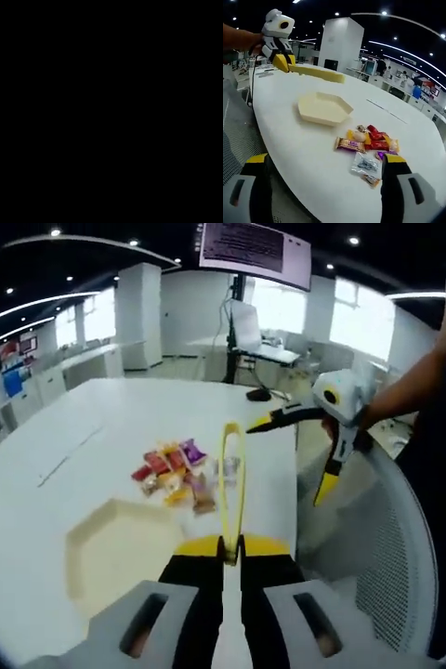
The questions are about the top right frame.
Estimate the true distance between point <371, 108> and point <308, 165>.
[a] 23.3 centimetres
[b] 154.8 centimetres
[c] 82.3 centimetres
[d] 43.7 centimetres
[d] 43.7 centimetres
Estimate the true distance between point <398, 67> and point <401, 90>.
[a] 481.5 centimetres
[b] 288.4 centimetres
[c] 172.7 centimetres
[a] 481.5 centimetres
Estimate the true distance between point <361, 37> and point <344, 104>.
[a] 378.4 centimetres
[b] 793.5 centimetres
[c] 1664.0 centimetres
[a] 378.4 centimetres
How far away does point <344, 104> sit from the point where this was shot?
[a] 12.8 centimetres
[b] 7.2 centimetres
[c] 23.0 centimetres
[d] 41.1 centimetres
[d] 41.1 centimetres
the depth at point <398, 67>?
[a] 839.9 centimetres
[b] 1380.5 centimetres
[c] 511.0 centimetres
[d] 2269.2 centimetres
[c] 511.0 centimetres
